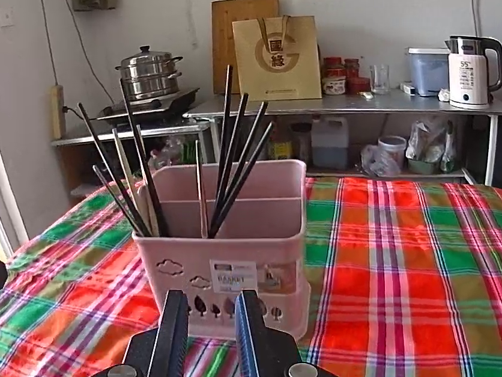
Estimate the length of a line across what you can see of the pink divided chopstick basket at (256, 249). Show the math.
Physical size: about 13.8 cm
Opposite edges: (141, 255), (303, 248)
Size in pixels = sqrt((303 - 141)^2 + (255 - 248)^2) = 162 px
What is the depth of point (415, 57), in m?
1.14
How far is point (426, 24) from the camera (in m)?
1.21
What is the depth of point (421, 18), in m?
1.21
